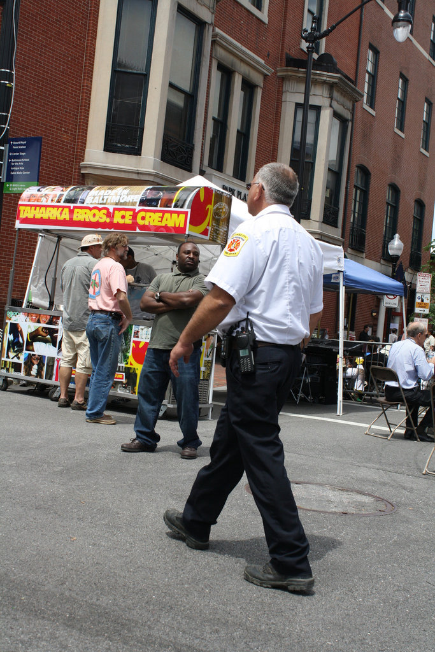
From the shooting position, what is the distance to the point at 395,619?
10.3 feet

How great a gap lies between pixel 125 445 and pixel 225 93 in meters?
13.9

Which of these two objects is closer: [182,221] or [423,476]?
[423,476]

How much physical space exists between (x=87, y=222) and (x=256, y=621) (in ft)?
23.5

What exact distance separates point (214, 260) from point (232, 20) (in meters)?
8.53

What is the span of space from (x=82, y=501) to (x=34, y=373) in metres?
5.29

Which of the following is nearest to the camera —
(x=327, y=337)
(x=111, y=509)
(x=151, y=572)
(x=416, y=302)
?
(x=151, y=572)

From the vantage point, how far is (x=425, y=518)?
5008 mm

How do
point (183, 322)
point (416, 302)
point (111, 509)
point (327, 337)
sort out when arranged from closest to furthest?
point (111, 509), point (183, 322), point (416, 302), point (327, 337)

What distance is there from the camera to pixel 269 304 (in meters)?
3.48

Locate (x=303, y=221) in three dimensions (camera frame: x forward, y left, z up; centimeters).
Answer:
(2128, -267, 326)

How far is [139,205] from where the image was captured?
9.02 metres

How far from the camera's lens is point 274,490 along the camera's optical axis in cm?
335

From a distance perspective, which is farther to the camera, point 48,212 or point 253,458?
point 48,212

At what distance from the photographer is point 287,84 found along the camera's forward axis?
2047 centimetres

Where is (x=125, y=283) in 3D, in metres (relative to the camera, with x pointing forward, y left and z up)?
(7.43, 1.00, 0.47)

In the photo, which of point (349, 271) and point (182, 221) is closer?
point (182, 221)

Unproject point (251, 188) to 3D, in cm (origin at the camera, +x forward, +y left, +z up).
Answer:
(376, -19, 75)

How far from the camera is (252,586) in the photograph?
3.38 metres

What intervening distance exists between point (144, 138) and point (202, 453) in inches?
374

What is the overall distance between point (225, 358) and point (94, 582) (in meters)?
1.26

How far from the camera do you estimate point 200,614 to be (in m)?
2.98

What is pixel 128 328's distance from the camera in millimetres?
8883
